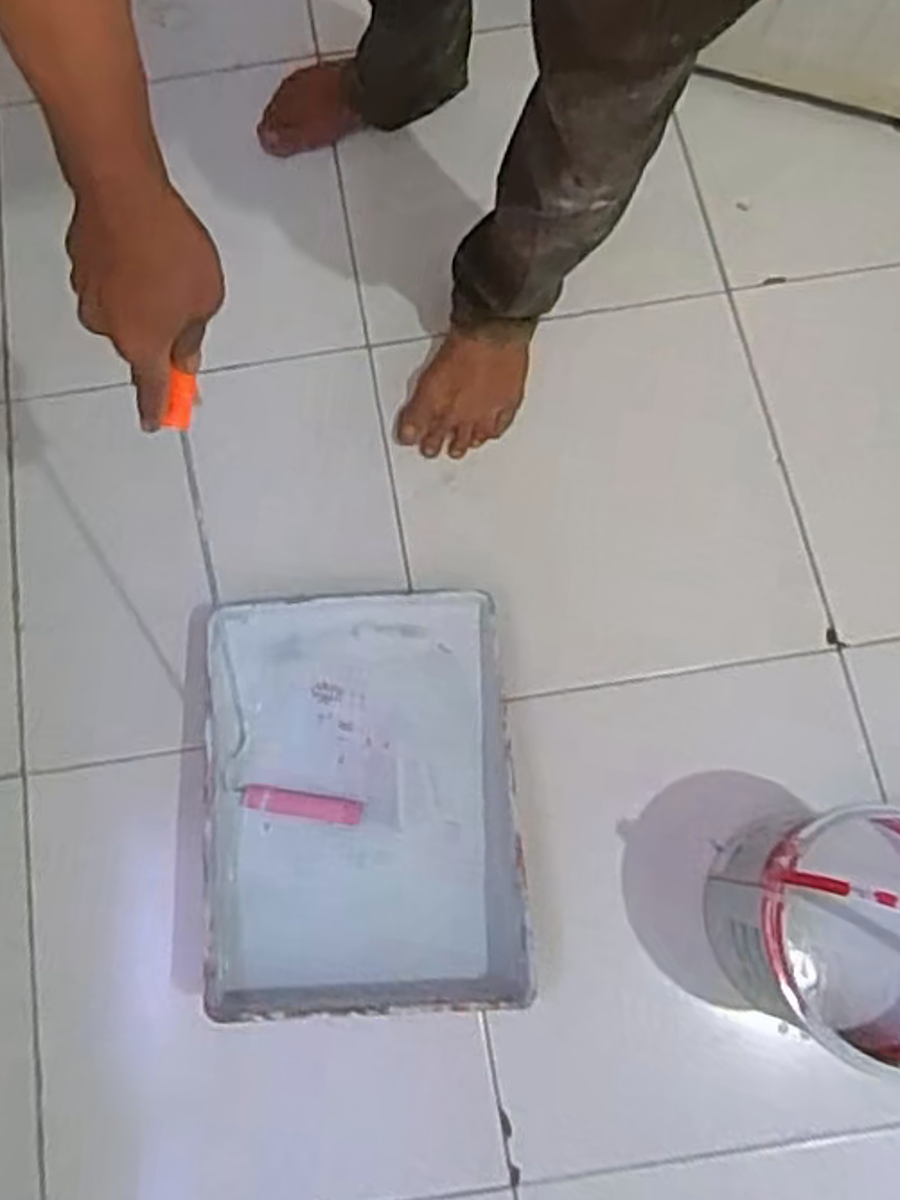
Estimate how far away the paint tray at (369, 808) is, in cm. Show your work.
Edge pixels: (366, 594), (366, 1013)
Actual size ≈ 39.0 cm
Size in pixels = 1013 − 594 = 419 px
Focal length ≈ 1010 px
Depth = focal length × actual size / size in pixels = 1010 × 39.0 / 419 = 94.0 cm
